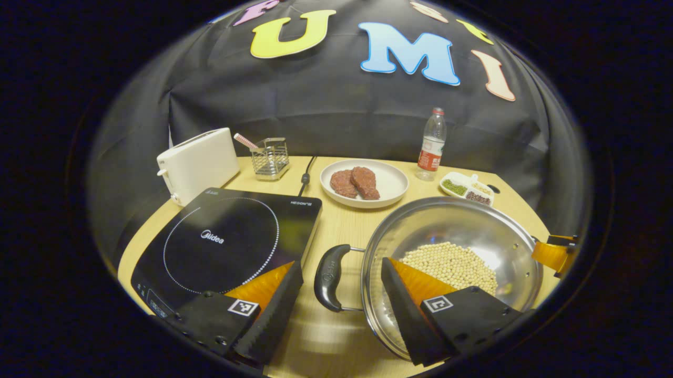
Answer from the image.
- depth to the steel pot at <447, 220>: 23 cm
- line length the steel pot at <447, 220> to the black induction cooktop at <226, 241>: 34 cm
- which farther the spot at pixel <414, 301> vs the spot at pixel <461, 279>: the spot at pixel <461, 279>
- the black induction cooktop at <226, 241> depth estimate: 18 cm
- sensor-to-white toaster at <197, 164> distance: 31 cm
